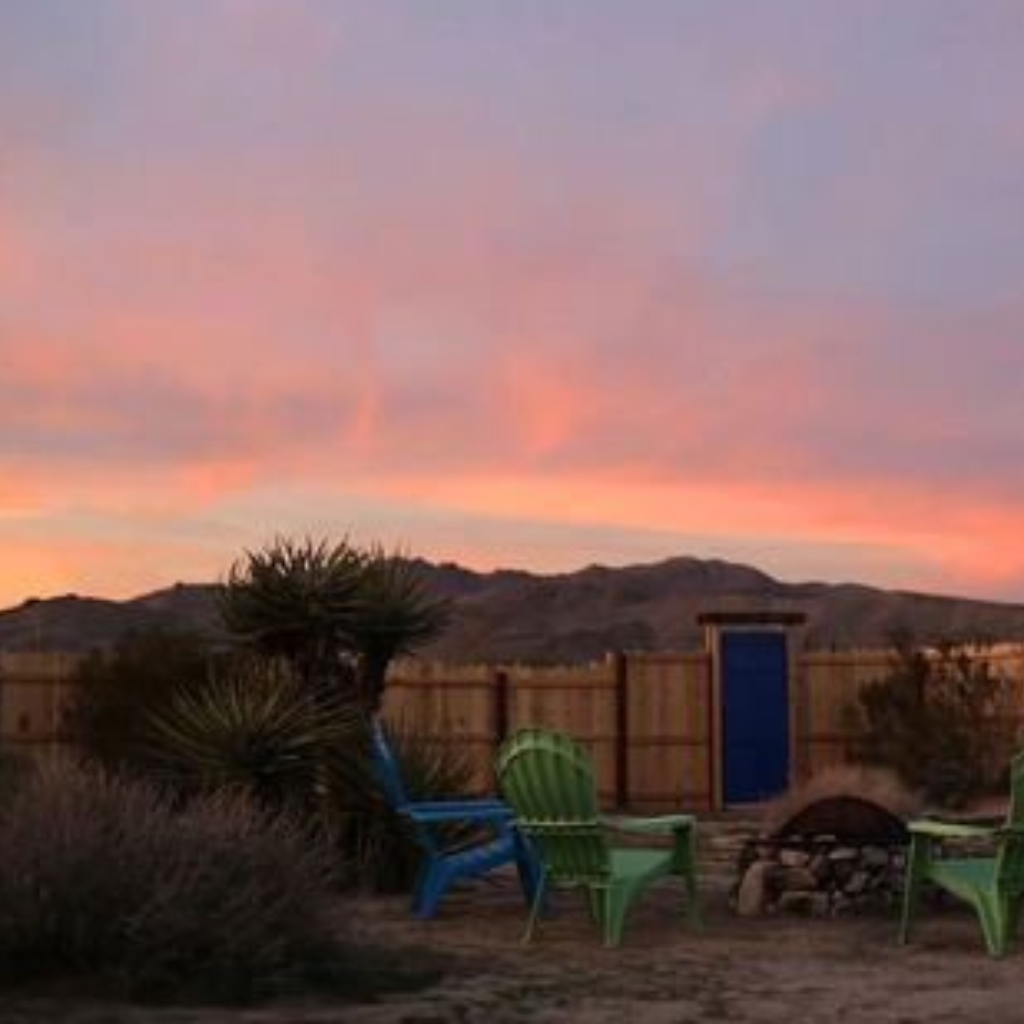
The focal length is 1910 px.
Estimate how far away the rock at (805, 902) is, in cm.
1087.1
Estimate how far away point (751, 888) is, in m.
11.039
